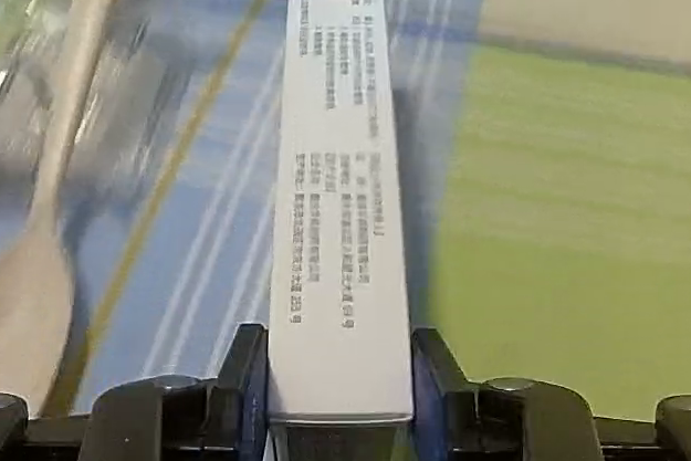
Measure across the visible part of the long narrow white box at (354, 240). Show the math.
Real size ≈ 2.3 cm
Opposite edges: (274, 244), (402, 238)
Apparent size = √((402 − 274)² + (244 − 238)²) = 128 px
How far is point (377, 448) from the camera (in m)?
0.131
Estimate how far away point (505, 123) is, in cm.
24.3
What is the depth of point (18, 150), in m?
0.228
